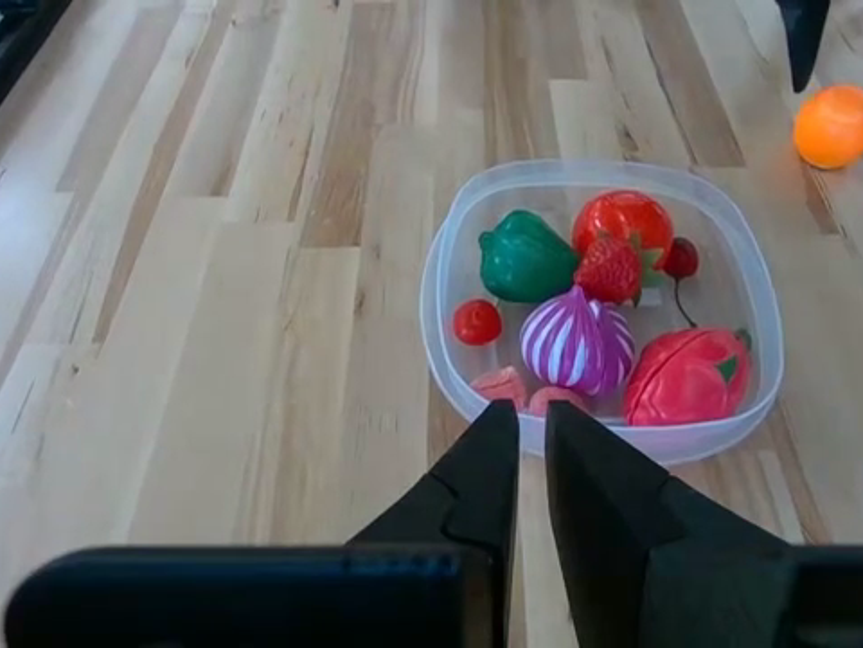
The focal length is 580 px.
**Question:** Please check if the striped pink onion @ 578,348's width goes beyond 3 cm. Return JSON.
**Answer:** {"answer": true}

**Question:** Please check if the red tomato @ 477,324's width goes beyond 5.1 cm. Return JSON.
**Answer:** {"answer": false}

**Question:** Quick one: depth of the striped pink onion @ 578,348? Answer in cm. Return JSON.
**Answer:** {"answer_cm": 28.0}

